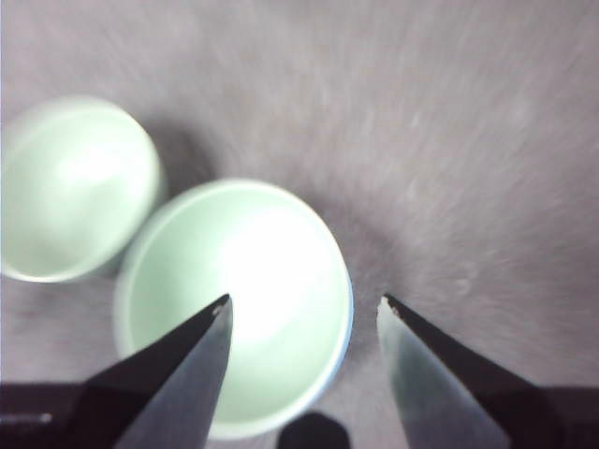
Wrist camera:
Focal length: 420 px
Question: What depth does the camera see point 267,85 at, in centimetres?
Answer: Roughly 37.0 cm

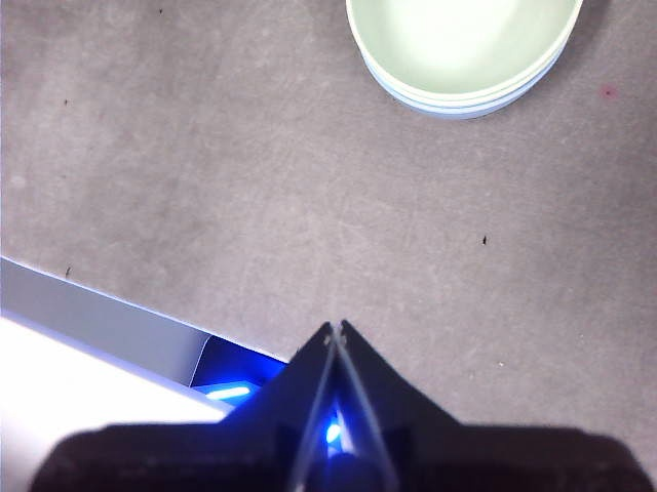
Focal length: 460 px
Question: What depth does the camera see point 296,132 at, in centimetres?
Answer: Roughly 37.5 cm

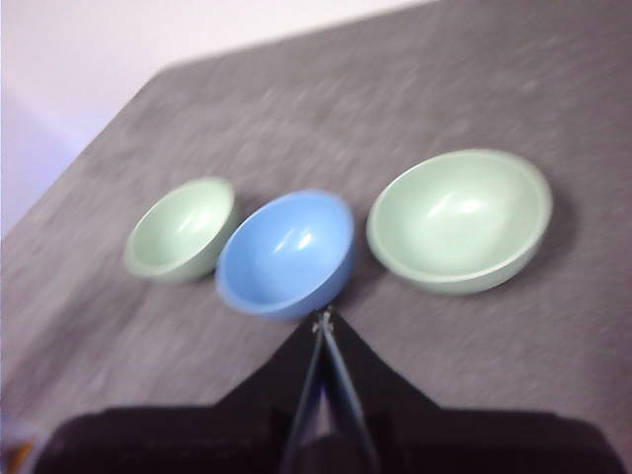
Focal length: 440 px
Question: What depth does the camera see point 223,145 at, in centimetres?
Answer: Roughly 68.5 cm

